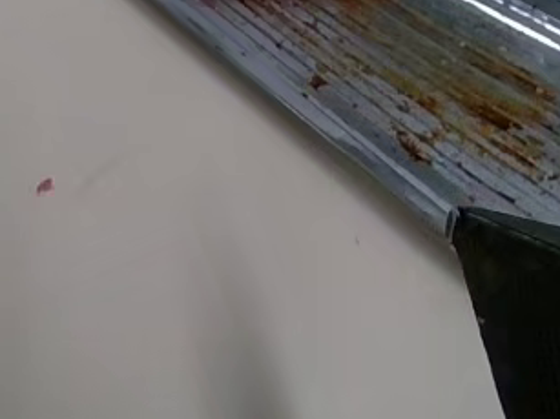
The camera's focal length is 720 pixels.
The range from the camera to pixel (x=524, y=352) is nine centimetres.
Between pixel (x=150, y=285) and pixel (x=385, y=51), the one more in the foreground is pixel (x=150, y=285).
Measured in 3D, the distance from pixel (x=135, y=323) to pixel (x=387, y=50) is fourteen centimetres.
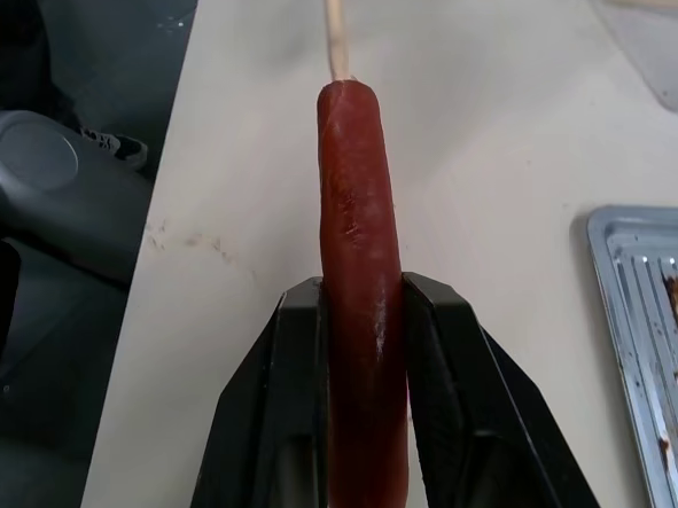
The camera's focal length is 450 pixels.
The range from the camera to pixel (x=113, y=138) is one hundred centimetres.
Between pixel (x=341, y=384) and pixel (x=242, y=169), the one more in the foreground is pixel (x=341, y=384).
Measured in 3D, the distance from pixel (x=321, y=149) to pixel (x=308, y=328) is four centimetres.
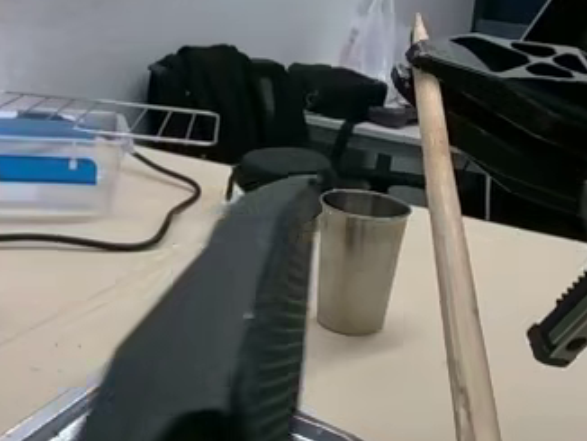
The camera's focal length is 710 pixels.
The range from the camera to pixel (x=352, y=308) is forty-eight centimetres.
Between pixel (x=89, y=123) and pixel (x=254, y=225), the one more in the foreground is pixel (x=254, y=225).
Measured in 3D, the distance from pixel (x=254, y=225) to pixel (x=451, y=236) is four centimetres.
